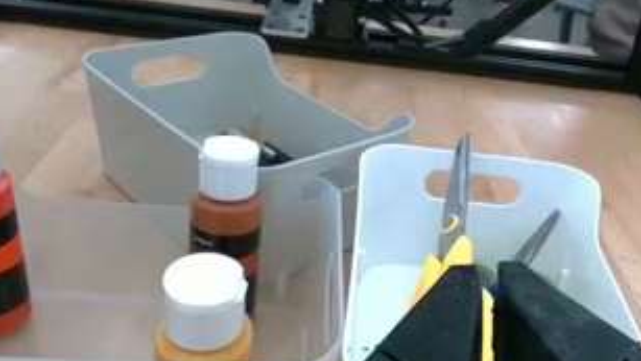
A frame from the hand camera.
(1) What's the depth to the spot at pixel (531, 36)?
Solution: roughly 89.5 centimeters
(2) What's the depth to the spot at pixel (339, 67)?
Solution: roughly 73.7 centimeters
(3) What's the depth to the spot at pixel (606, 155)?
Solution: roughly 60.2 centimeters
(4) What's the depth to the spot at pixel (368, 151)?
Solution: roughly 38.1 centimeters
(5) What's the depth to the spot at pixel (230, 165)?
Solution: roughly 31.5 centimeters
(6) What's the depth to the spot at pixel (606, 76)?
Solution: roughly 77.1 centimeters
